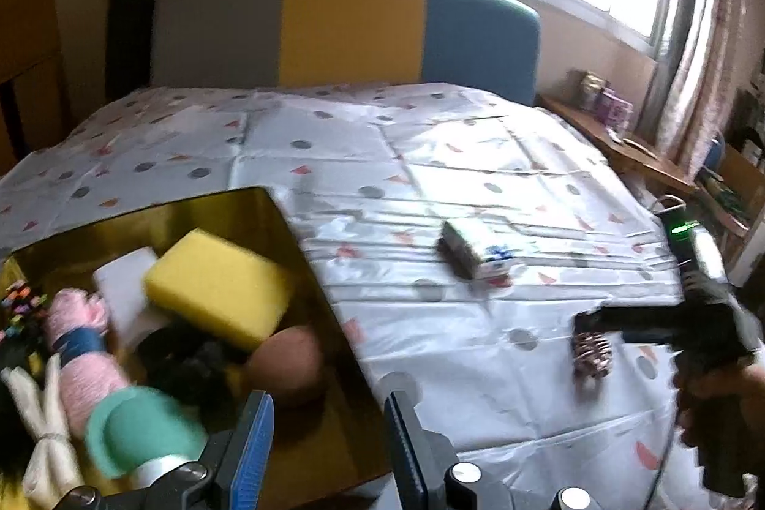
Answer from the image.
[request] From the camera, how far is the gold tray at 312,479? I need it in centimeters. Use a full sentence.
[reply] The distance between the lens and the gold tray at 312,479 is 20.8 centimeters.
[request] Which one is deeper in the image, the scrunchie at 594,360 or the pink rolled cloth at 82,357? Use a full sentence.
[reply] Checking the pink rolled cloth at 82,357 against the scrunchie at 594,360, the farther from the camera turns out to be the scrunchie.
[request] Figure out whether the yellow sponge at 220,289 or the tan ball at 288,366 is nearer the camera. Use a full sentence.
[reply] Of the tan ball at 288,366 and the yellow sponge at 220,289, the shallower in depth is the tan ball.
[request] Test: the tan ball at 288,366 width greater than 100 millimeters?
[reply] no
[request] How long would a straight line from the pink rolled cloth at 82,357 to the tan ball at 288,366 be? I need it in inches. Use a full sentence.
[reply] The distance of the pink rolled cloth at 82,357 from the tan ball at 288,366 is about 5.5 inches.
